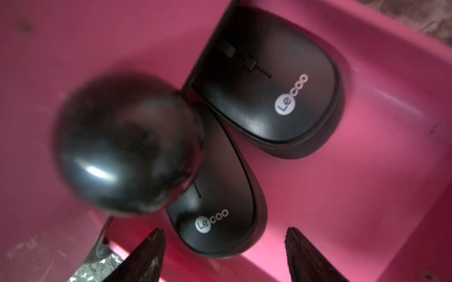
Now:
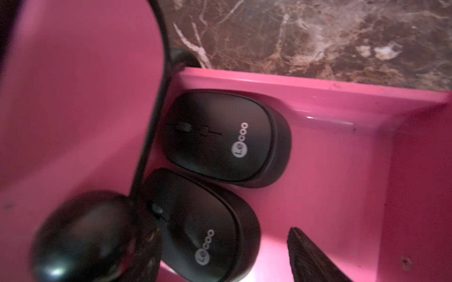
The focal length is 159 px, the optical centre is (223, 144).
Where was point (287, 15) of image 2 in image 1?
out of view
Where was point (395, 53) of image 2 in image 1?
out of view
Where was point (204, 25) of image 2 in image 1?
out of view
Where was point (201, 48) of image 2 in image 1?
out of view
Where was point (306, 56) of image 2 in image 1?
[414, 25]
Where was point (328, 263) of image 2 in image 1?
on the gripper
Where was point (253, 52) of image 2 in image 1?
out of view
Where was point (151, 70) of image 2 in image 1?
out of view
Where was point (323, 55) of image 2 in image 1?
[436, 32]
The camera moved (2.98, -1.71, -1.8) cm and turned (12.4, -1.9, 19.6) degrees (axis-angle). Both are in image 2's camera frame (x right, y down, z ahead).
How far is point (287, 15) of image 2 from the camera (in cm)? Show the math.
Match in image 1: out of view, so can't triangulate
Estimated depth ≈ 14.2 cm
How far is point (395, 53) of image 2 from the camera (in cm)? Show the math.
Match in image 1: out of view, so can't triangulate
Estimated depth ≈ 11.8 cm
